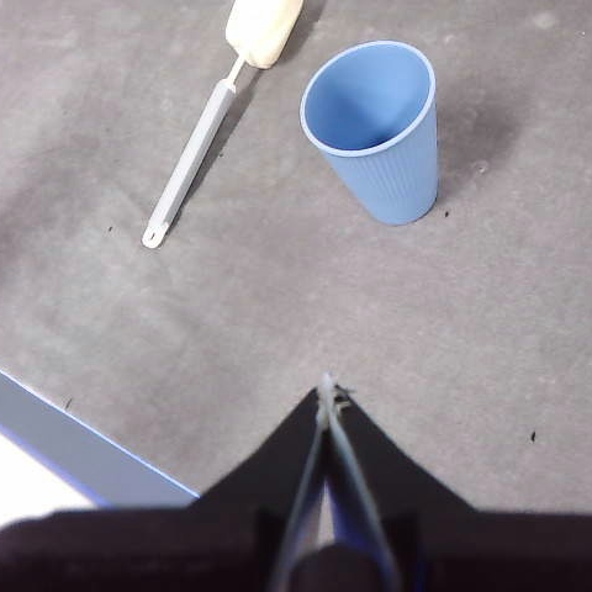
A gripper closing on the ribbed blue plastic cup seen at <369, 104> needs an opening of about 3.0 inches.
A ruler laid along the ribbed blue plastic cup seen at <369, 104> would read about 4.4 inches.
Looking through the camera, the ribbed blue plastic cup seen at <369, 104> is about 15.1 inches away.
